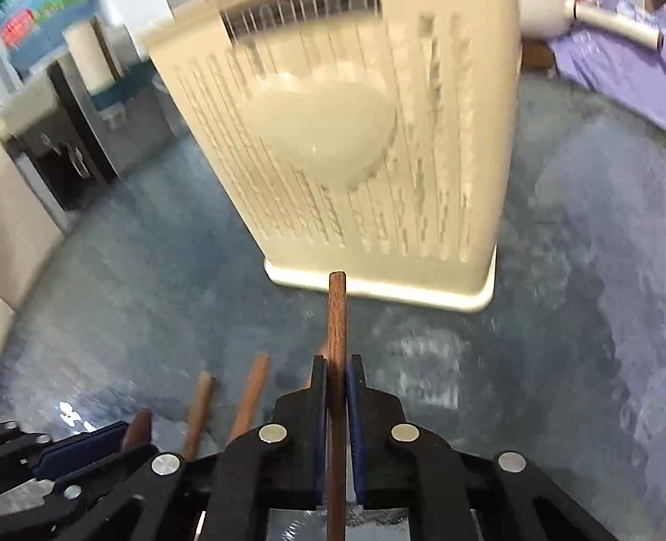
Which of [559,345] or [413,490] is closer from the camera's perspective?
[413,490]

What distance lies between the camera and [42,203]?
2.479 feet

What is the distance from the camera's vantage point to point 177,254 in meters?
0.259

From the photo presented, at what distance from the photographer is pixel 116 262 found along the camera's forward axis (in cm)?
27.8

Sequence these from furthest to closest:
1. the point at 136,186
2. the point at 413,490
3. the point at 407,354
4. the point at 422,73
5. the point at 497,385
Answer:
the point at 136,186 > the point at 407,354 > the point at 497,385 > the point at 422,73 > the point at 413,490

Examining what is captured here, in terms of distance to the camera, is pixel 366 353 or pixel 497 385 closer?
pixel 497 385

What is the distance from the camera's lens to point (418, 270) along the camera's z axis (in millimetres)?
160

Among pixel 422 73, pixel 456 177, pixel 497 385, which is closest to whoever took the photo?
pixel 422 73

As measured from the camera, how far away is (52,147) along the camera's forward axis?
627 millimetres

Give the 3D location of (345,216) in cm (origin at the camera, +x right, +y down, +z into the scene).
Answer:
(0.5, -2.3, 14.8)

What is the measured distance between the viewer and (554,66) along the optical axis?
45.7 centimetres

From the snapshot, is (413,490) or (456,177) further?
(456,177)

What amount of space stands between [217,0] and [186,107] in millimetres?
52

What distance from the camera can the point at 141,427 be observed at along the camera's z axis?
0.124 metres

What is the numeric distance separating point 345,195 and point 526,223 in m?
0.132

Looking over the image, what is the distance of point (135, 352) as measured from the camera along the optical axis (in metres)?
0.201

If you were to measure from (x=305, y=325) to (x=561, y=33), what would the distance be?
2.311 ft

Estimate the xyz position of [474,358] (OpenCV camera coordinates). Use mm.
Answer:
(66, 41, 150)

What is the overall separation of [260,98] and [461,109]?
6.8cm

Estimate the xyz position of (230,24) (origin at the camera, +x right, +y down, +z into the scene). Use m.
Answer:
(-0.033, -0.080, 0.089)

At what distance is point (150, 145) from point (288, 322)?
0.856 metres

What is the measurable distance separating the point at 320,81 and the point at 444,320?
0.409 ft

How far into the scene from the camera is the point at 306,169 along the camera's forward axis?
0.132m
